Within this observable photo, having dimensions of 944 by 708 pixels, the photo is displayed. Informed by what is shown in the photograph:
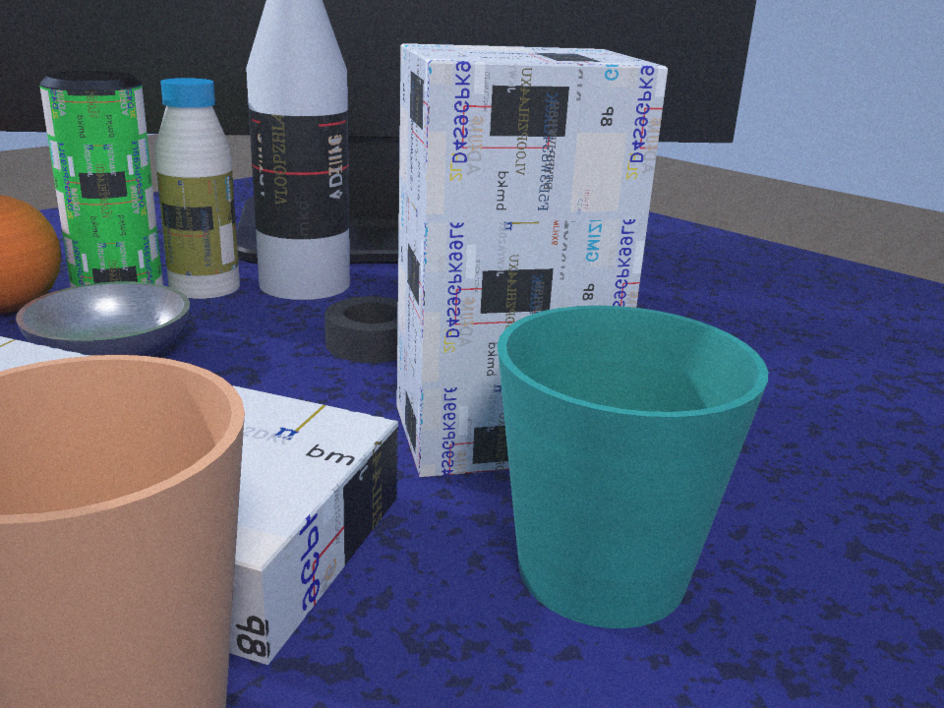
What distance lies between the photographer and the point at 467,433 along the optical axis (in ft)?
1.206

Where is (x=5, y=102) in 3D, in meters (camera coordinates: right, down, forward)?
(-0.332, -0.179, 0.619)

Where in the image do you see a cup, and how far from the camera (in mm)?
[618,469], 256 mm

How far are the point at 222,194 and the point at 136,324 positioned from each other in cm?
9.9

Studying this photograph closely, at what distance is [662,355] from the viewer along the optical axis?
0.321 meters

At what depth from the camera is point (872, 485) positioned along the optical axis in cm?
38.3

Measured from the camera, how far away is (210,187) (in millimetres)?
527

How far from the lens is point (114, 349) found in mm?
429

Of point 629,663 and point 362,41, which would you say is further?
point 362,41

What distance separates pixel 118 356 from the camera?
0.767ft

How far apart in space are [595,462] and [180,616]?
122 mm

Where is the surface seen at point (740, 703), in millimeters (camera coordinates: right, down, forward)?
(82, 106, 265)

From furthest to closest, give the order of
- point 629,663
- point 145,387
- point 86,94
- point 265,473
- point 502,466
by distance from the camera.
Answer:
point 86,94
point 502,466
point 265,473
point 629,663
point 145,387

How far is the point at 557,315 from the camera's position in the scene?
31.6cm

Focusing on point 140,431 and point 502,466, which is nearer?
point 140,431

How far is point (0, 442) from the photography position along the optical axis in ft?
0.731

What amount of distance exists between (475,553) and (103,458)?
142 mm

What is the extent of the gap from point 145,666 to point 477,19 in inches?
21.96

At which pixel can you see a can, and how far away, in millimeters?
(102, 176), 488 millimeters
